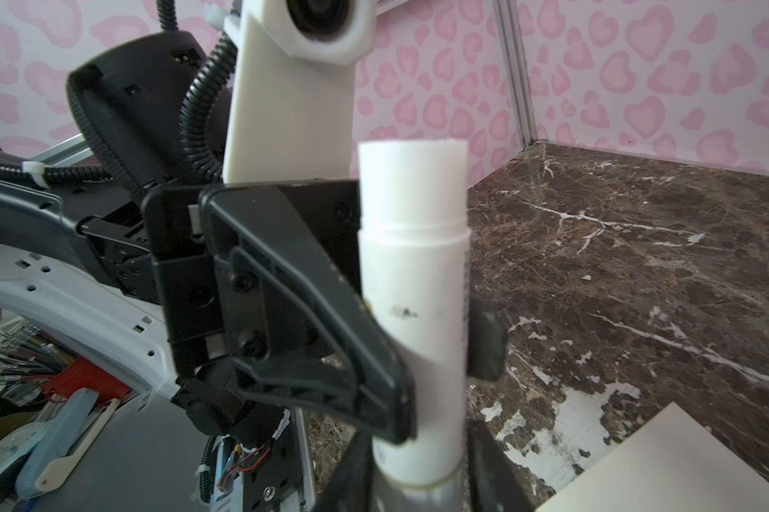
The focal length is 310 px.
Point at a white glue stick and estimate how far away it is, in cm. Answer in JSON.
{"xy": [414, 235], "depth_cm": 5.9}
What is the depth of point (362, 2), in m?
0.096
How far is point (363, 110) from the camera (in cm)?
65.6
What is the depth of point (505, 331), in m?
0.076
